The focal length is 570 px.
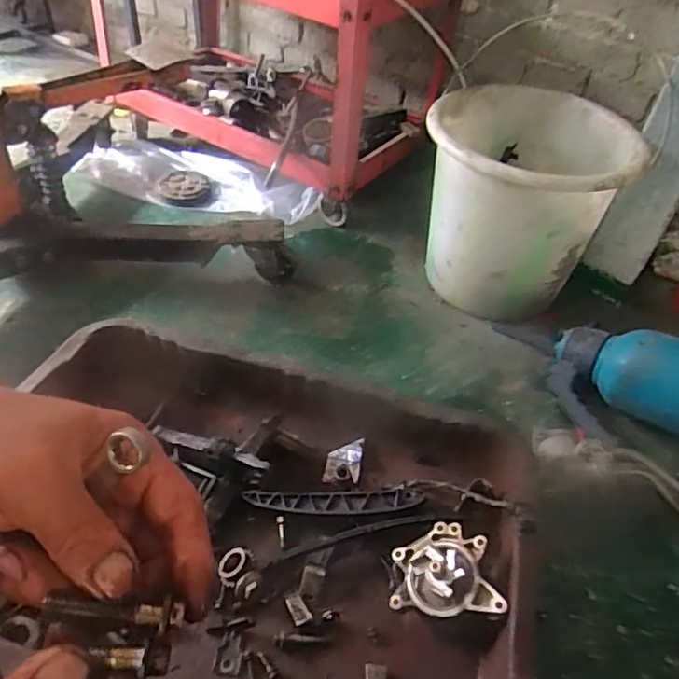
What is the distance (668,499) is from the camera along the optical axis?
734mm

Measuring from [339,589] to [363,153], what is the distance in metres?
0.808

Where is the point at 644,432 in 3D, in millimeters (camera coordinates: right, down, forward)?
(455, 139, 850)

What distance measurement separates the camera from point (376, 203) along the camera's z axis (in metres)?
1.237

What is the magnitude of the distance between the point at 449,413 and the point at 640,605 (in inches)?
12.26

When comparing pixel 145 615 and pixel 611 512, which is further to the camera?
pixel 611 512

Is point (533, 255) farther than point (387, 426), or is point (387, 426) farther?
point (533, 255)

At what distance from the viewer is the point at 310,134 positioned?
117.6 centimetres

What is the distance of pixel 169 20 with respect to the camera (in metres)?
1.657

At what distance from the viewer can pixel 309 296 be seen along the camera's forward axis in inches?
40.32

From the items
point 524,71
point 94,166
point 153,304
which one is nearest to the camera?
point 153,304

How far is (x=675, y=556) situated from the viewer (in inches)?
27.96

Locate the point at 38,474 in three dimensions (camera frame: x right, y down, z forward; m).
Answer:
(-0.110, 0.049, 0.208)

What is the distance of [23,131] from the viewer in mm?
902

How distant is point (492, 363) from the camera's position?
936 mm

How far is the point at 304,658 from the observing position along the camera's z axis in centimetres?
59.9

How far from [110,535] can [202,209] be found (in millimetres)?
1059

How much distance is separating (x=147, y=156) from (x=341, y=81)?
564 mm

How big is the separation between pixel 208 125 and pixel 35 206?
0.382 m

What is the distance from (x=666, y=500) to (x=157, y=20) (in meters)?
1.759

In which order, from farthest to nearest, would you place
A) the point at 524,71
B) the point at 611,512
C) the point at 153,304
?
the point at 524,71 → the point at 153,304 → the point at 611,512

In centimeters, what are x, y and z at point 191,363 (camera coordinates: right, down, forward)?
(-21.1, 3.4, 81.2)

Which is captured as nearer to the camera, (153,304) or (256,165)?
(153,304)
